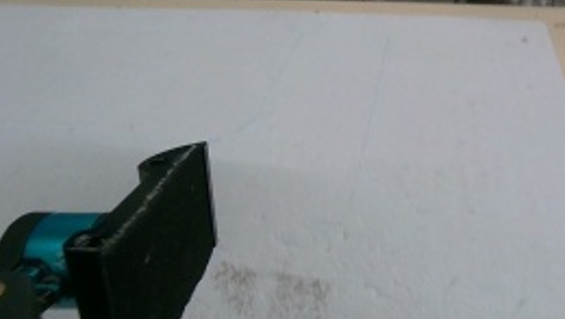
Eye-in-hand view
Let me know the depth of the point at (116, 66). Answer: 15.0 in
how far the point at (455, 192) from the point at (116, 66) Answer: 10.9 in
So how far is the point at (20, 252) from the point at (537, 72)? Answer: 12.6 in
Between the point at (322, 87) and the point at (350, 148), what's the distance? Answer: 2.8 in
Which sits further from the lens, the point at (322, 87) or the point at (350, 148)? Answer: The point at (322, 87)
